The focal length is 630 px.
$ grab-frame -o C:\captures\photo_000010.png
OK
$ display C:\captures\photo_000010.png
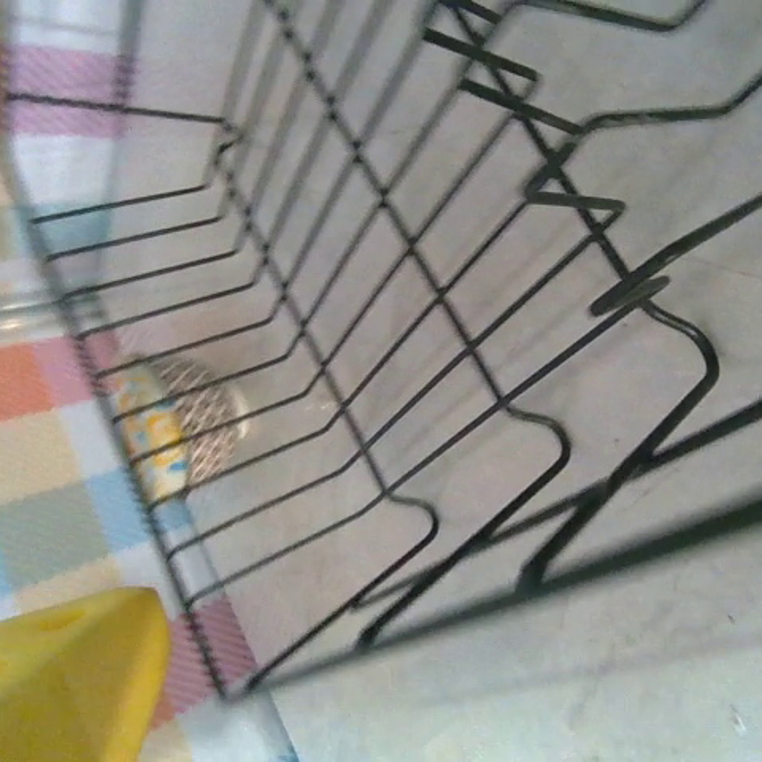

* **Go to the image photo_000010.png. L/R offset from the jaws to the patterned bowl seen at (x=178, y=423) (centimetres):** left 19.6
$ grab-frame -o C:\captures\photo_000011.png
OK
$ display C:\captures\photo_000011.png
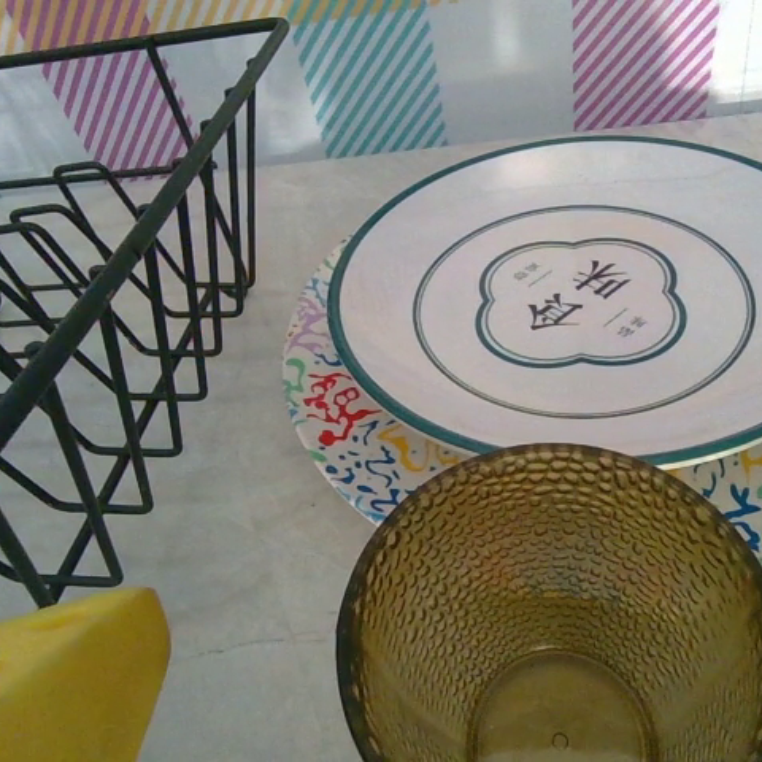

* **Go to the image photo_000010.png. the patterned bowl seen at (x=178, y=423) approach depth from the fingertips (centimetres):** 29.5
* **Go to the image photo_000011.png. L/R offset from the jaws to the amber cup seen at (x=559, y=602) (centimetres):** right 2.1
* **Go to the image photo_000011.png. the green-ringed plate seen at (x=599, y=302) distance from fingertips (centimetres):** 17.7
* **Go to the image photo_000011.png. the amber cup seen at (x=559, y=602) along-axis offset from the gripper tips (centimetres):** 4.2
